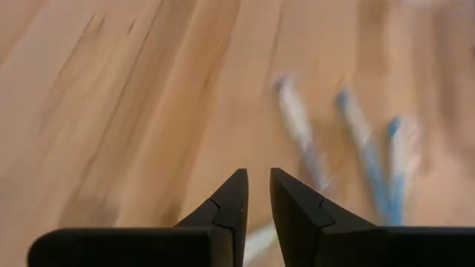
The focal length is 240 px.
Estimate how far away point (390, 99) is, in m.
0.25
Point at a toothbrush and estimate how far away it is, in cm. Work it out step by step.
Pixel: (352, 112)
Edges: (343, 89), (391, 215)
Apparent size = sqrt((391 - 343)**2 + (215 - 89)**2) = 135 px
Real size ~ 12.5 cm
Distance = focal length * real size / apparent size = 240 * 12.5 / 135 = 22.2 cm
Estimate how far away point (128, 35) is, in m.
0.23
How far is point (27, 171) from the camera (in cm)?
17.5
